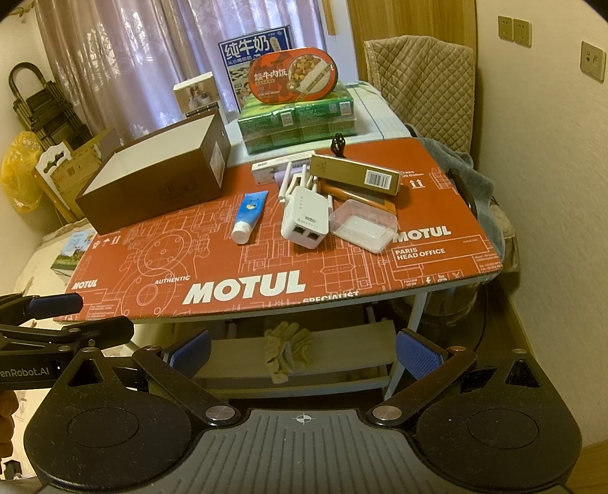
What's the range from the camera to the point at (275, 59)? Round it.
53 cm
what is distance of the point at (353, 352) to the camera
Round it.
70 cm
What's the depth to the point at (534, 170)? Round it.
66 cm
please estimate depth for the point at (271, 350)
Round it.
70 cm
